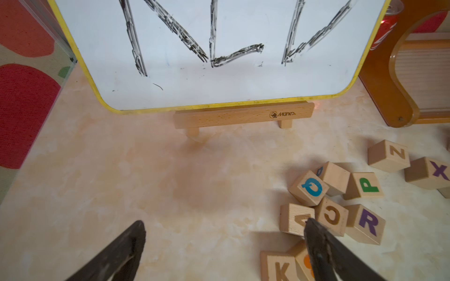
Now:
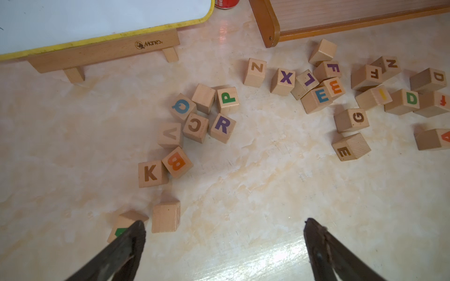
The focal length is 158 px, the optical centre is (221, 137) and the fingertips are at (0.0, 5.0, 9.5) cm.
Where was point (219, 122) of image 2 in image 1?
[363, 217]
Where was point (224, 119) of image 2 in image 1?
[369, 214]
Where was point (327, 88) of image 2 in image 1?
out of view
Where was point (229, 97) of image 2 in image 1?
[370, 185]
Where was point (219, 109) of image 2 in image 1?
[350, 195]
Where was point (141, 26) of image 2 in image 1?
[273, 97]
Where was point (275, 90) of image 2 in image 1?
[418, 181]
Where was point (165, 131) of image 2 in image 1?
[296, 217]
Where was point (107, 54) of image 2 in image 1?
[240, 119]
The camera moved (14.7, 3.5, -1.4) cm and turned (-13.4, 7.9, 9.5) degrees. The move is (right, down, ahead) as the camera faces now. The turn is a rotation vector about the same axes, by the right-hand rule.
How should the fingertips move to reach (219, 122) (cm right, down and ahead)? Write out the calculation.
In image 1: (363, 217)
Lens distortion: small
With the camera's turn undone = (363, 217) rotated by (13.4, -7.9, -9.5) degrees = (327, 151)
Disparity in x = 327 - 219 = 108 px
Pixels from centre = 327 - 221 = 106 px
Depth = (focal length * move right - pixels from centre * move ahead) / disparity = (158 * 14.7 - 106 * (-1.4)) / 108 = (2322.6 - (-148.4)) / 108 = 2471 / 108 = 22.9 cm
Right of the camera = (x - centre x) * depth / focal length = (219 - 221) * 22.9 / 158 = -0.3 cm
Down from the camera = (y - centre y) * depth / focal length = (122 - 137) * 22.9 / 158 = -2.2 cm
From the fingertips = (right, down, depth) - fingertips = (-0.3, -2.2, 22.9) - (0.0, 5.0, 9.5) = (-0.3, -7.2, 13.4) cm
If I closed now, would that point be between the fingertips? no
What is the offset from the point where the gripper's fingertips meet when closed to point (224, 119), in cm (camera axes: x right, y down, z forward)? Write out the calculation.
In image 1: (369, 214)
Lens distortion: small
With the camera's turn undone = (369, 214) rotated by (13.4, -7.9, -9.5) degrees = (331, 148)
Disparity in x = 331 - 224 = 107 px
Pixels from centre = 331 - 221 = 110 px
Depth = (focal length * move right - pixels from centre * move ahead) / disparity = (158 * 14.7 - 110 * (-1.4)) / 107 = (2322.6 - (-154)) / 107 = 2476.6 / 107 = 23.1 cm
Right of the camera ~ 0.3 cm
Down from the camera ~ -2.5 cm
From the fingertips = (right, down, depth) - fingertips = (0.3, -2.5, 23.1) - (0.0, 5.0, 9.5) = (0.3, -7.5, 13.6) cm
If I closed now, would that point be between the fingertips? no
